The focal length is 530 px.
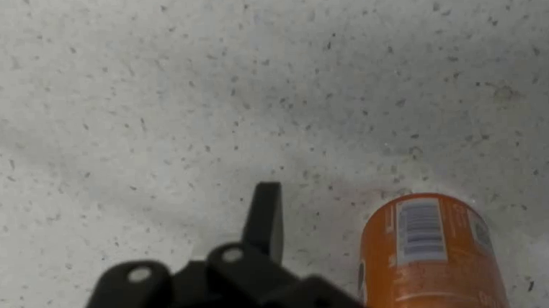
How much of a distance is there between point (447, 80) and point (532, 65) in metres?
0.032

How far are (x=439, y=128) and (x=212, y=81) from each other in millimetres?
95

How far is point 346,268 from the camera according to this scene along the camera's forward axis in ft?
0.830

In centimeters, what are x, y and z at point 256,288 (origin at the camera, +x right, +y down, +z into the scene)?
(-0.3, 2.6, 10.2)

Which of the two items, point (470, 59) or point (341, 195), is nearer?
point (470, 59)

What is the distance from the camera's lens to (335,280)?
258mm

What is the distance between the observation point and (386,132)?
214mm

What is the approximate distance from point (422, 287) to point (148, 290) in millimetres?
105

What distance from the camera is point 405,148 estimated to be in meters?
0.216

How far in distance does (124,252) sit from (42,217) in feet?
0.140

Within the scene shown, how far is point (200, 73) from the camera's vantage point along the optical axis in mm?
217

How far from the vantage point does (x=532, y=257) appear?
23.0cm

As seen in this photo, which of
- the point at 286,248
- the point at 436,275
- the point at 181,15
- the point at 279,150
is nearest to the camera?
the point at 436,275

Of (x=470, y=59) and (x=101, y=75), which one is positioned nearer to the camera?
(x=470, y=59)

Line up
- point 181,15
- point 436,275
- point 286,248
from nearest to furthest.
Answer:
point 436,275, point 181,15, point 286,248

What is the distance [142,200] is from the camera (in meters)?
0.255

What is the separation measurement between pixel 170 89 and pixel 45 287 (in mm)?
144

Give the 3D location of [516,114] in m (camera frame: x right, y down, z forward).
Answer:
(0.095, -0.015, 0.200)

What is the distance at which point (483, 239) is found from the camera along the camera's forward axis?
0.666 ft

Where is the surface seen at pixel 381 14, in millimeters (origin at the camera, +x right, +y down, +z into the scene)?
(40, -52, 191)

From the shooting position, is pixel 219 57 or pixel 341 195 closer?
pixel 219 57

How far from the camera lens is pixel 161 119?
0.758 ft
